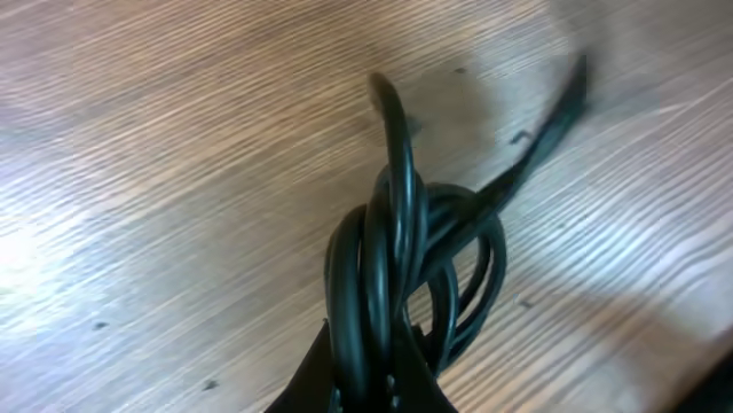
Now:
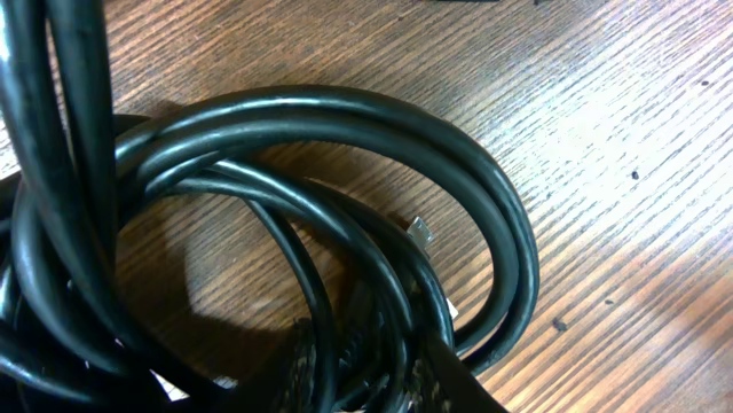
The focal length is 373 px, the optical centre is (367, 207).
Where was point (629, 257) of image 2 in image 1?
[565, 271]
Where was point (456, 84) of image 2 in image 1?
[478, 173]
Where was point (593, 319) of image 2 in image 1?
[547, 305]
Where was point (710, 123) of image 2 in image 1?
[604, 204]
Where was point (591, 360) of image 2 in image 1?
[547, 332]
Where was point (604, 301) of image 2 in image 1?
[552, 295]
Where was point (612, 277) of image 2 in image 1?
[556, 281]
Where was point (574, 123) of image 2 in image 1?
[532, 196]
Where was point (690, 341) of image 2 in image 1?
[608, 334]
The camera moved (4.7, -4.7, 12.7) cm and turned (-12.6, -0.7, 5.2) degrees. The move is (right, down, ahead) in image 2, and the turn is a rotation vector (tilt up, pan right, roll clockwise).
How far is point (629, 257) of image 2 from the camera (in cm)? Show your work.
In image 1: (565, 271)
Lens distortion: small
Without the rotation = (565, 271) rotated by (12.6, 0.7, -5.2) degrees = (571, 170)
Shift in y = 170 - 257 = -87 px
Pixels from centre = 170 - 207 = -37 px
Depth = (focal length * move down - pixels from centre * move ahead) / shift = (373 * (-4.7) - (-37) * 12.7) / (-87) = (-1753.1 - (-469.9)) / (-87) = -1283.2 / (-87) = 14.7 cm
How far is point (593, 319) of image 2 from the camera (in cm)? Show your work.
In image 1: (547, 305)
Lens distortion: small
Without the rotation = (547, 305) rotated by (12.6, 0.7, -5.2) degrees = (552, 205)
Shift in y = 205 - 319 = -114 px
Pixels from centre = 205 - 207 = -2 px
Depth = (focal length * move down - pixels from centre * move ahead) / shift = (373 * (-4.7) - (-2) * 12.7) / (-114) = (-1753.1 - (-25.4)) / (-114) = -1727.7 / (-114) = 15.2 cm
